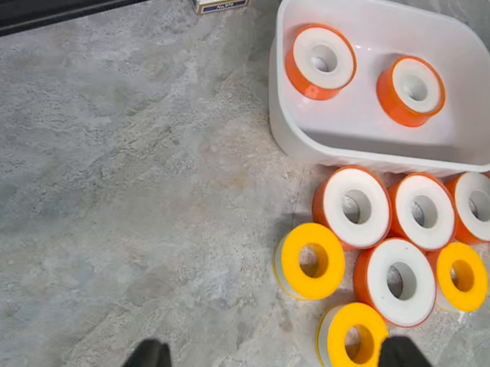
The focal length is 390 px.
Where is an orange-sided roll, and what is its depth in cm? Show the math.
Pixel: (409, 86)
Edges: (391, 66), (431, 117)
Apparent size = √((431 − 391)² + (117 − 66)²) = 65 px
True size ≈ 6.7 cm
Distance from the camera = focal length × true size ÷ apparent size = 390 × 6.7 ÷ 65 = 40.2 cm
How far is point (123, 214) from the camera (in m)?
0.32
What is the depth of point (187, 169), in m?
0.35
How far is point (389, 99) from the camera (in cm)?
42.3
